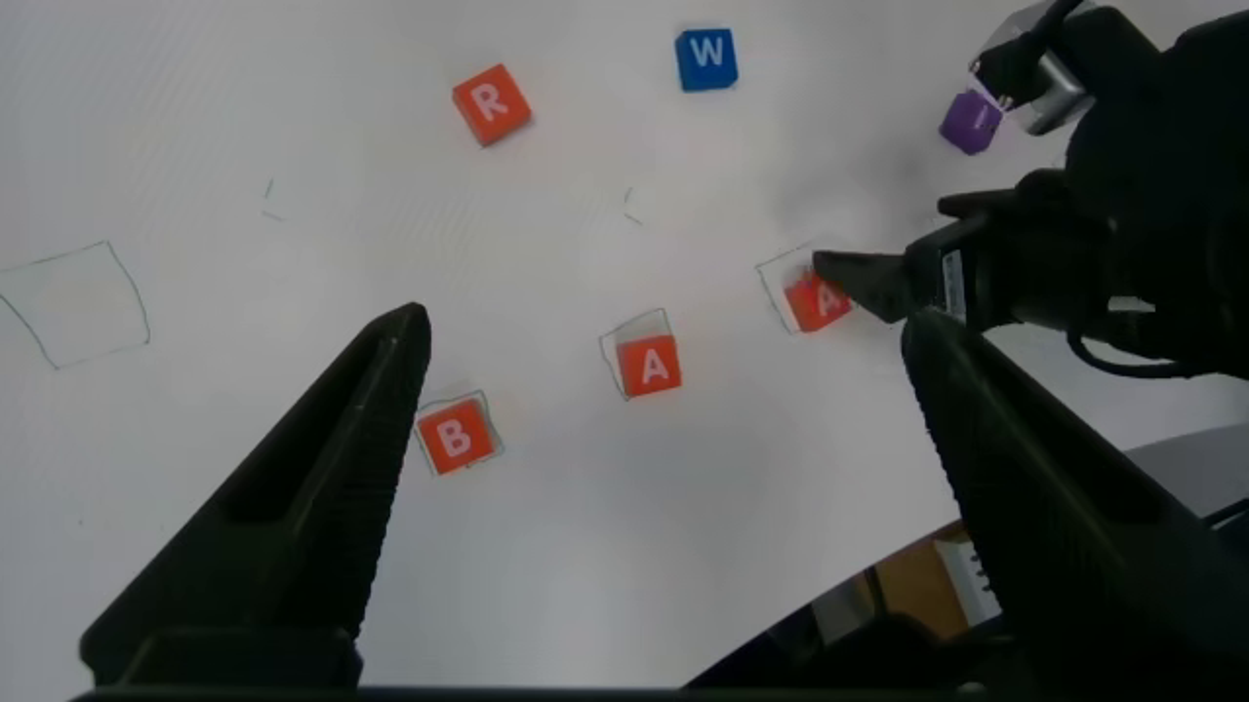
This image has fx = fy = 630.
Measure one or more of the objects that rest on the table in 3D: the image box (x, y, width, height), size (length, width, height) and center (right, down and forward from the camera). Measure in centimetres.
1. blue letter block: [675, 29, 63, 63], [3.3, 3.0, 1.7], [4.5, -16.5, 36.1] cm

